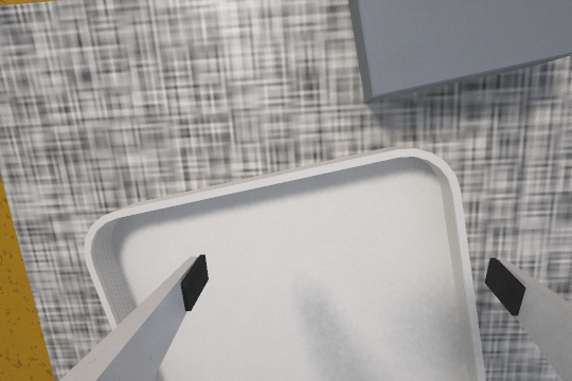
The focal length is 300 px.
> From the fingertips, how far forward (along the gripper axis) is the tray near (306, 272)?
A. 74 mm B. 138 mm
A
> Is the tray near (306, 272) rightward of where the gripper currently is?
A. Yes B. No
B
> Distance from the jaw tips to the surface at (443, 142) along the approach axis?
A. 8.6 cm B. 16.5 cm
A
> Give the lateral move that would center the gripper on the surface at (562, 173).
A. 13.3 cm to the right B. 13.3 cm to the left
A
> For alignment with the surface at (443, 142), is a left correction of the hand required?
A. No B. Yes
A
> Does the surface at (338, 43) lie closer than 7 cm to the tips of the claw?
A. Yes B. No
B
